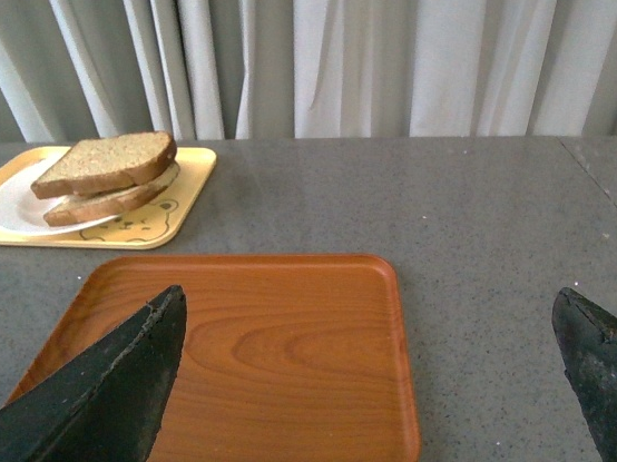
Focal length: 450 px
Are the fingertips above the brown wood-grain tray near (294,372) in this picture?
Yes.
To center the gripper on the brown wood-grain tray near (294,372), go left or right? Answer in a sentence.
The brown wood-grain tray near (294,372) is positioned to the gripper's left.
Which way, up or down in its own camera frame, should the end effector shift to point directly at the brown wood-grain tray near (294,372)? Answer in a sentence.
In the gripper's camera frame, the direction toward the brown wood-grain tray near (294,372) is down.
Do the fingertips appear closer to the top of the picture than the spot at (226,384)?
Yes.
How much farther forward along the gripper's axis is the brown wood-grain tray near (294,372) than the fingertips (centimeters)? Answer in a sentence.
The approach-axis offset between the TCP and the brown wood-grain tray near (294,372) is 16.2 centimetres.
